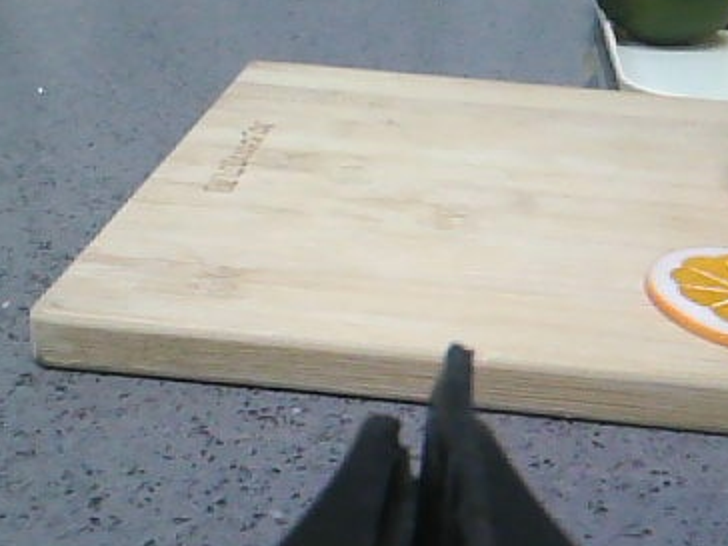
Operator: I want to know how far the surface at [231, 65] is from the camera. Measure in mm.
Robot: 522 millimetres
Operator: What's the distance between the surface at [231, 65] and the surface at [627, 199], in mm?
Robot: 257 millimetres
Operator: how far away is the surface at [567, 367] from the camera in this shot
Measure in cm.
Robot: 24.6 centimetres
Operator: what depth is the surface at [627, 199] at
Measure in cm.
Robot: 34.1 centimetres
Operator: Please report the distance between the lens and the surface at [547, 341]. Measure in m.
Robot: 0.255 metres
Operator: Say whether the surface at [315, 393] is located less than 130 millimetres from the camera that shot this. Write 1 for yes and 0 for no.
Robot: 0
